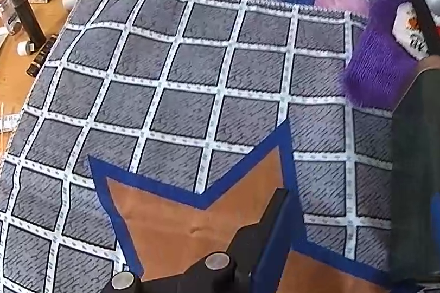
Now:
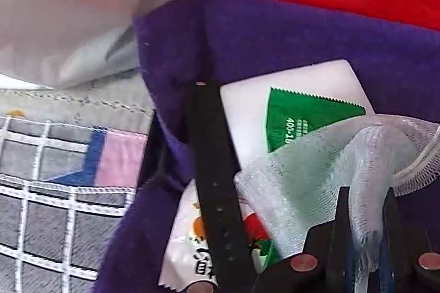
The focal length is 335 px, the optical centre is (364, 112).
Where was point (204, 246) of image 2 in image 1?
[416, 32]
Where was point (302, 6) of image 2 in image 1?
out of view
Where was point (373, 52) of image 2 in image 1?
out of view
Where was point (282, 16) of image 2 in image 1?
out of view
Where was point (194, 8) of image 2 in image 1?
out of view
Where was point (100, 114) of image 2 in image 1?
out of view
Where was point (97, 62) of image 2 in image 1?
out of view
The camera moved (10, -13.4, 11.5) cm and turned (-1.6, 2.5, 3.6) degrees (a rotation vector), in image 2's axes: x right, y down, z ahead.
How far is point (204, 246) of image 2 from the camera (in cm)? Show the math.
Match in image 1: (416, 32)
Lens distortion: too large to triangulate
Estimated depth ≈ 13.6 cm
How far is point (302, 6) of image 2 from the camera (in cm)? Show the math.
Match in image 1: out of view, so can't triangulate
Estimated depth ≈ 21.0 cm
